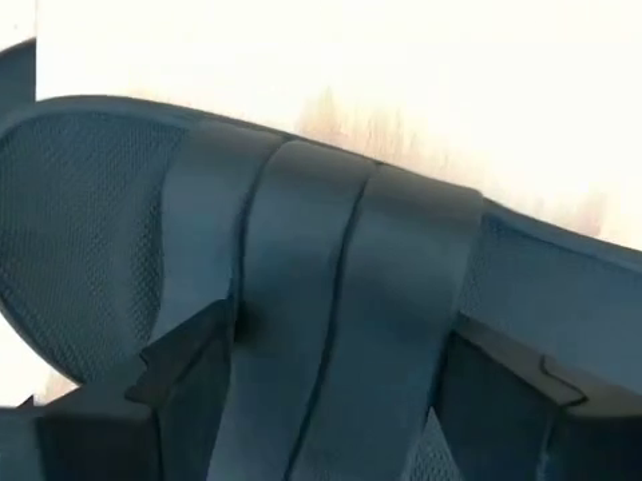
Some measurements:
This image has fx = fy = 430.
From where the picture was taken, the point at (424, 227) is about 9.3 cm away.
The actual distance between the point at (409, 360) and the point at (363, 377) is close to 1.1 cm.
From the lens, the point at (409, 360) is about 9.6 cm away.
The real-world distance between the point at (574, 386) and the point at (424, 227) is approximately 3.9 cm.
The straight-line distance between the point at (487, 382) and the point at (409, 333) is 2.1 cm.
